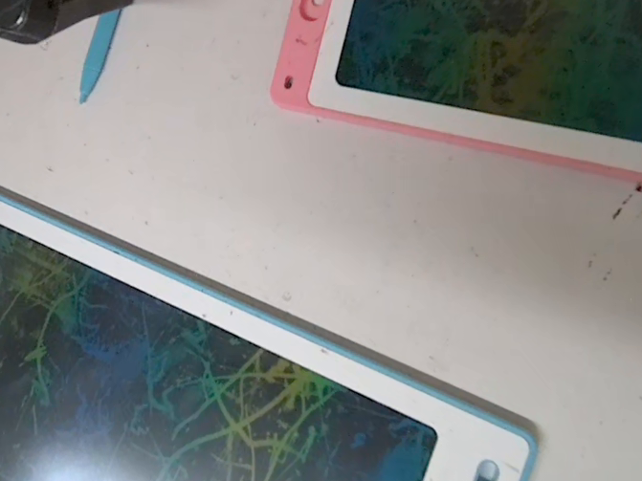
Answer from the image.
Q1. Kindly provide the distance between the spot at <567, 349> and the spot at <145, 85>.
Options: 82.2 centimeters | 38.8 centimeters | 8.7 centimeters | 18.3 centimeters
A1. 18.3 centimeters

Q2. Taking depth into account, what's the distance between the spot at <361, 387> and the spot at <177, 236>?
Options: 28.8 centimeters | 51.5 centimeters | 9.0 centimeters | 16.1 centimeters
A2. 9.0 centimeters

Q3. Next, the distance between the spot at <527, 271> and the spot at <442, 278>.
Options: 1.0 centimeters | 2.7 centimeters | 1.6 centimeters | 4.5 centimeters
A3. 2.7 centimeters

